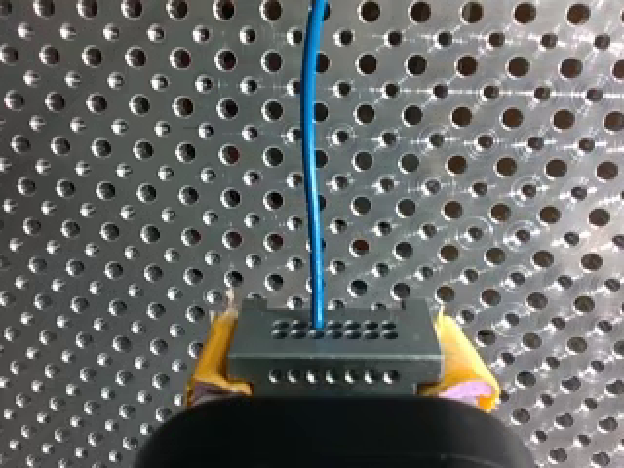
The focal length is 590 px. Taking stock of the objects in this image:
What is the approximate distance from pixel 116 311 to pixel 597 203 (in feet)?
0.76

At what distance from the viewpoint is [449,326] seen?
0.13m

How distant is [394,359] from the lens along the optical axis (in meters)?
0.11

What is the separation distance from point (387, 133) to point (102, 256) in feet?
0.49

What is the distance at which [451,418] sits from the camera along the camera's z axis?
7.9 centimetres

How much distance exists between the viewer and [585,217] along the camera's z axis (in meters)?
0.25

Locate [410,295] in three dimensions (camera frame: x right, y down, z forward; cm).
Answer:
(4.6, 2.9, 27.0)

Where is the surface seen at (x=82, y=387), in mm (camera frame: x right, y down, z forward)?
(-122, 82, 315)

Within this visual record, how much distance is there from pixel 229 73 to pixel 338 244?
8.9cm

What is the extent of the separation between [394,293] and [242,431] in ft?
0.66

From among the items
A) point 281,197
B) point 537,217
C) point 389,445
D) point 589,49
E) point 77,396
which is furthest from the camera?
point 77,396

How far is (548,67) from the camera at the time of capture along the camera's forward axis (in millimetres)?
234

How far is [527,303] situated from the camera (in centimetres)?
26.2

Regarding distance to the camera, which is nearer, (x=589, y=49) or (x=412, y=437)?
(x=412, y=437)

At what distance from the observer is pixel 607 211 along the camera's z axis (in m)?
0.25

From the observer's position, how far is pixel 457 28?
0.771 ft

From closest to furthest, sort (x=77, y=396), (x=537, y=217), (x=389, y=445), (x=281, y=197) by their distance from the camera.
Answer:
(x=389, y=445)
(x=537, y=217)
(x=281, y=197)
(x=77, y=396)

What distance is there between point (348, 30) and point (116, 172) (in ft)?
0.41

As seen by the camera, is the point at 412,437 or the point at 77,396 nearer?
the point at 412,437

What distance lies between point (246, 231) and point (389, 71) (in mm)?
95

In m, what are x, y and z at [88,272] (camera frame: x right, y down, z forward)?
(-0.110, 0.019, 0.294)

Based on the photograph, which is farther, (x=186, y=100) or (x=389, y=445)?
(x=186, y=100)

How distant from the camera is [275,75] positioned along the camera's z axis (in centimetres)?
25.1
